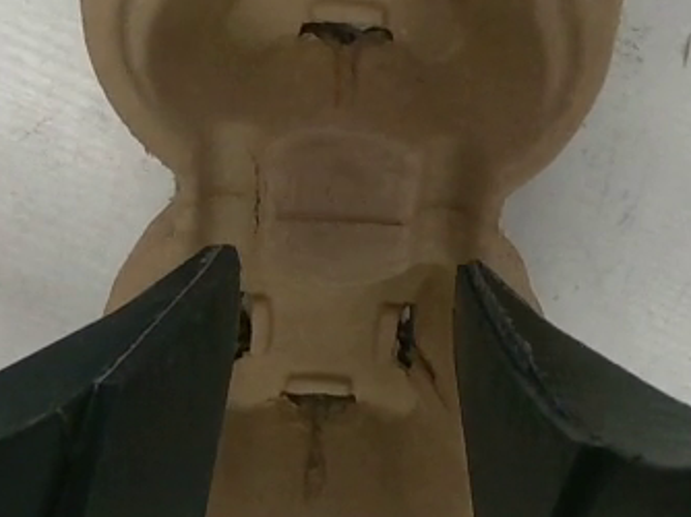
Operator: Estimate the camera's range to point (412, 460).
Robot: 9.2 inches
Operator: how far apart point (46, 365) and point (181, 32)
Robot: 3.8 inches
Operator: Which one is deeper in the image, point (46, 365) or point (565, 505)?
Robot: Point (46, 365)
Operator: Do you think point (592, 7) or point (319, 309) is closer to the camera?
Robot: Point (592, 7)
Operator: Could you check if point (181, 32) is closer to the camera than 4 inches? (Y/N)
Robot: N
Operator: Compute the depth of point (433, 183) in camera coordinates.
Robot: 7.0 inches
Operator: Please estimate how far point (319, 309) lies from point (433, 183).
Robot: 2.7 inches
